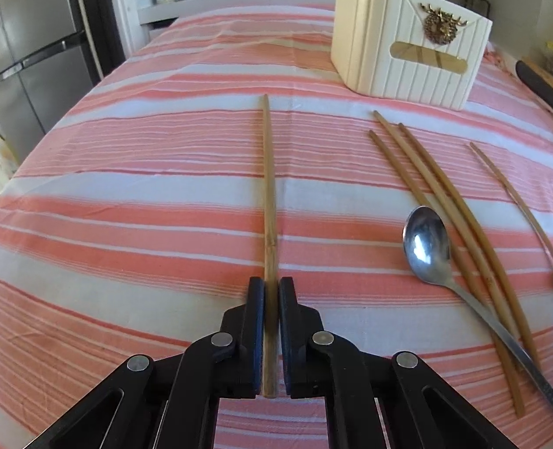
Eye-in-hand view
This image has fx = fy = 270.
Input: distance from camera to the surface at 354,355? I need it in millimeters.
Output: 69
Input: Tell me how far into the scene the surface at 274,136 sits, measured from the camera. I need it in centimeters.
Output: 20
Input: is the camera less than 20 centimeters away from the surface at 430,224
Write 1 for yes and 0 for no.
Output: 1
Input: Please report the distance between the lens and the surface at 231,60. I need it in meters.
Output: 0.29
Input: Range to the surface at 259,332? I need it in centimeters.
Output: 8
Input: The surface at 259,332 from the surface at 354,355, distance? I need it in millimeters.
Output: 31
